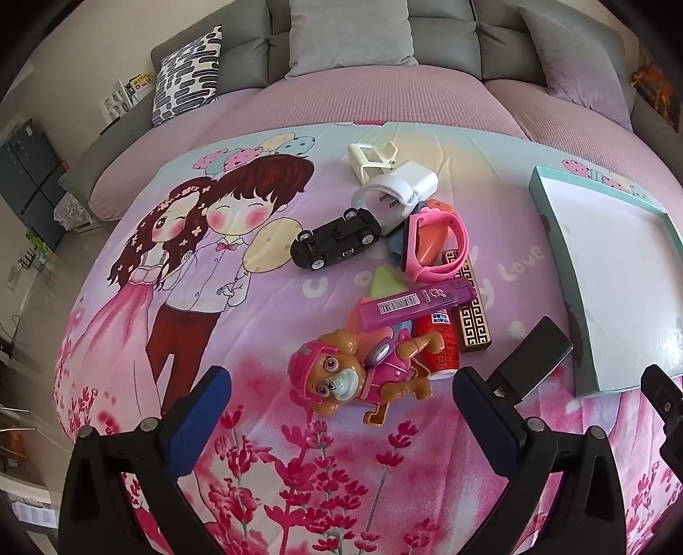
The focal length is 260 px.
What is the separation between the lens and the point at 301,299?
8.24 inches

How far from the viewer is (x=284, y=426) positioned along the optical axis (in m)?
0.16

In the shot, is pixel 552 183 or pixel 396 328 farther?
pixel 552 183

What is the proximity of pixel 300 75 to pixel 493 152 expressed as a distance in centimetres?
67.3

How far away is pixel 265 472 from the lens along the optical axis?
0.14 meters

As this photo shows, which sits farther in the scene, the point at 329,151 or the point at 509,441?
the point at 329,151

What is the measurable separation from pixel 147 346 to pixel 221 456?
0.14 m

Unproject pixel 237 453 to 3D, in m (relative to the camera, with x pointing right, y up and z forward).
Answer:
(-0.073, -0.113, 0.151)

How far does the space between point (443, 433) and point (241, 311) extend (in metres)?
0.18

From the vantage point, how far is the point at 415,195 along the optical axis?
199 mm

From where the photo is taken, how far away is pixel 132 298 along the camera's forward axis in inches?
9.74

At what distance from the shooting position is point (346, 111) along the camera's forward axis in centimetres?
39.8

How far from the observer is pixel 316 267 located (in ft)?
0.67

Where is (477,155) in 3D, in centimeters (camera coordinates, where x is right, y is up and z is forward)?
(17.3, 17.5, 26.4)

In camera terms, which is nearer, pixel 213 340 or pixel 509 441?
pixel 509 441

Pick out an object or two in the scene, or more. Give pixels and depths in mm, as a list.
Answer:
- black toy car [335,237]: 207 mm
- translucent purple case [416,305]: 161 mm

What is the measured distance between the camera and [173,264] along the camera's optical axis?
0.26 m

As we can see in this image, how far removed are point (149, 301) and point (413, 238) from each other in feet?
0.91
